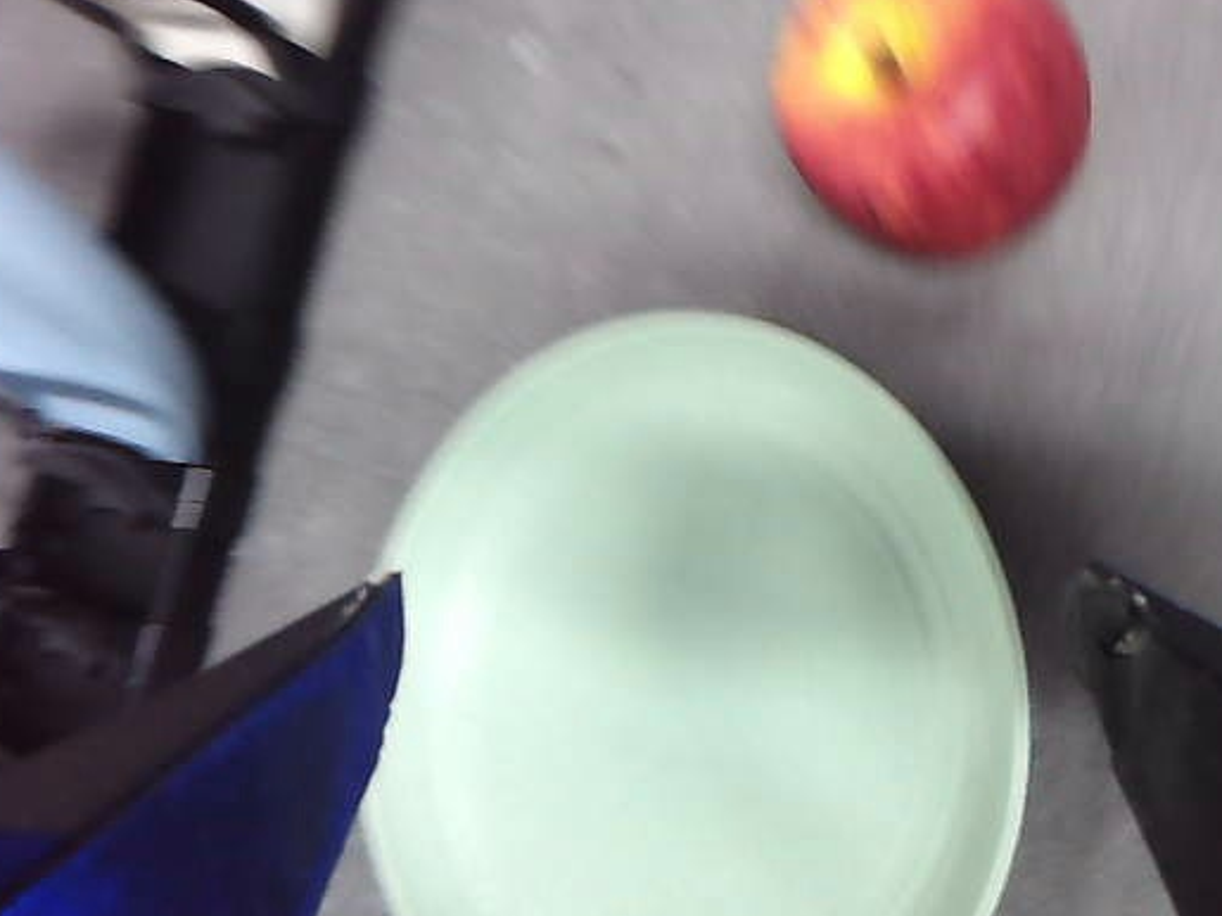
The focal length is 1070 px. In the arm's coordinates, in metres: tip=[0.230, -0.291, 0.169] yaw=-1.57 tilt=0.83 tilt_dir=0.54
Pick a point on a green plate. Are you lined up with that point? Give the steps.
Green plate: at (710, 715)
Where the gripper would land, going straight down: (1068, 677)
Error right in the picture ≈ -0.100 m
Error up in the picture ≈ -0.007 m
Picture right, in the arm's axes = (cos(yaw), sin(yaw)) = (cos(-1.57), sin(-1.57)) = (0.001, -1.000)
Picture up, in the arm's axes = (-sin(yaw), cos(yaw)) = (1.000, 0.001)
Move = error right * picture right + error up * picture up = -0.100 * (0.001, -1.000) + (-0.007) * (1.000, 0.001) = (-0.007, 0.100) m
Goal = tip + move = (0.230, -0.291) + (-0.007, 0.100) = (0.223, -0.191) m
Distance to move = sqrt((-0.007)^2 + 0.100^2) = 0.100 m
Lined up (within 0.02 m)? 0.100 >= 0.02, so no
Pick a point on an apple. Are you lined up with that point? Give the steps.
Apple: at (931, 70)
Where the gripper would land, going straight down: (1068, 677)
Error right in the picture ≈ 0.001 m
Error up in the picture ≈ 0.129 m
Picture right, in the arm's axes = (cos(yaw), sin(yaw)) = (cos(-1.57), sin(-1.57)) = (0.001, -1.000)
Picture up, in the arm's axes = (-sin(yaw), cos(yaw)) = (1.000, 0.001)
Move = error right * picture right + error up * picture up = 0.001 * (0.001, -1.000) + 0.129 * (1.000, 0.001) = (0.129, -0.001) m
Goal = tip + move = (0.230, -0.291) + (0.129, -0.001) = (0.359, -0.292) m
Distance to move = sqrt(0.129^2 + (-0.001)^2) = 0.129 m
Lined up (within 0.02 m)? 0.129 >= 0.02, so no
